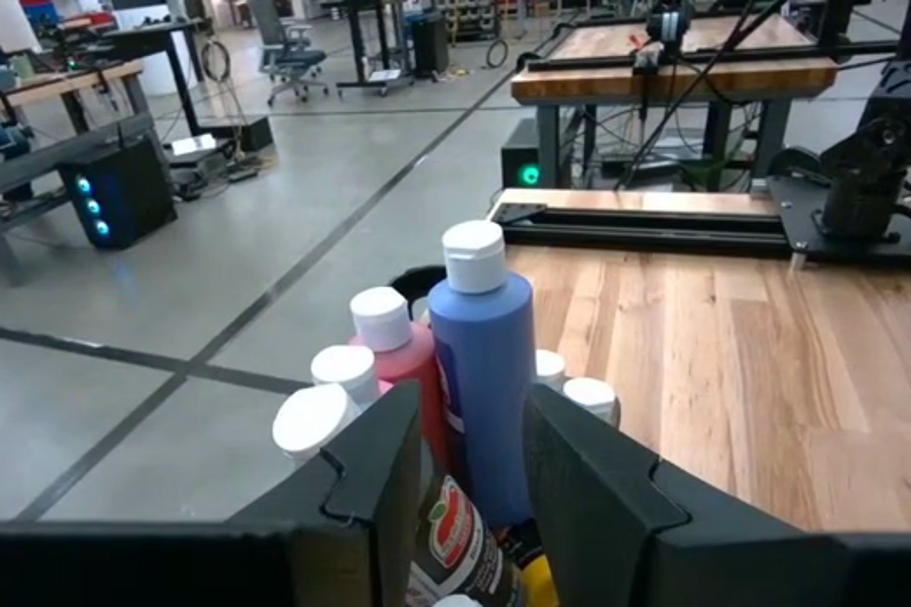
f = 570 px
Input: How far away is the printed label at x=450, y=543 from the hand's fingertips?
Output: 4.6 inches
